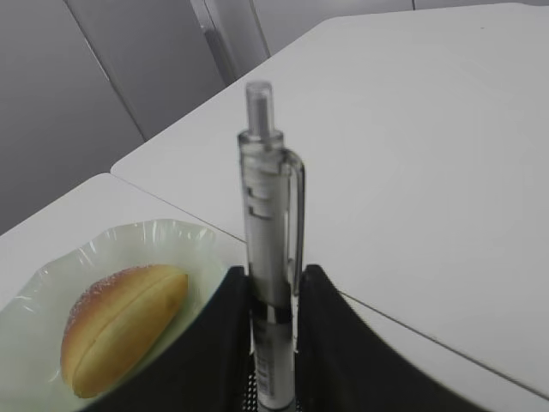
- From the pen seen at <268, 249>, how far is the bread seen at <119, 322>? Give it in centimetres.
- approximately 26 cm
